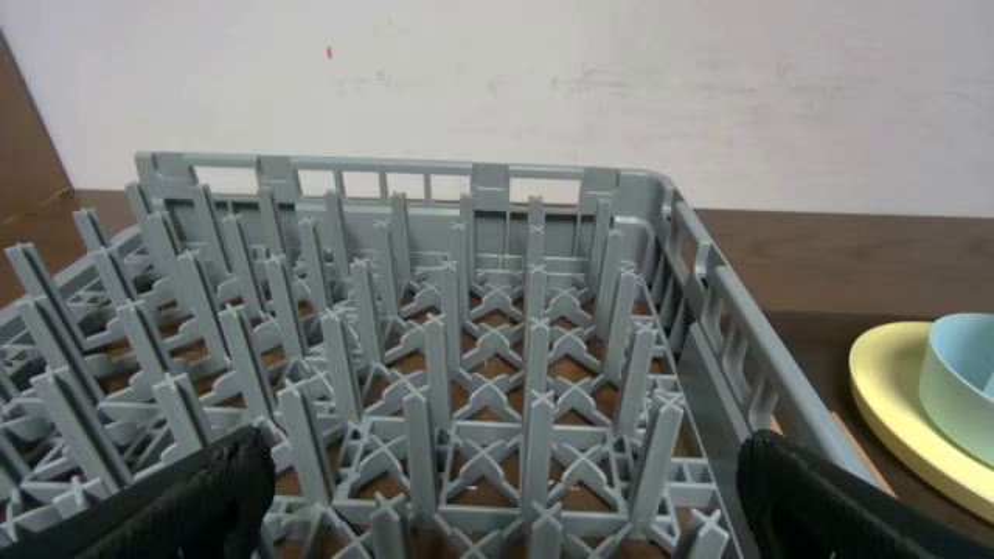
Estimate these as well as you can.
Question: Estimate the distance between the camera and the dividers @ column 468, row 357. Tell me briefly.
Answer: Maybe 0.346 metres.

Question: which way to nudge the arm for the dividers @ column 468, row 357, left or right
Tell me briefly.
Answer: My answer: left.

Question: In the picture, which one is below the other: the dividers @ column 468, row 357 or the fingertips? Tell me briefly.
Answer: In the picture, the fingertips are below the dividers @ column 468, row 357.

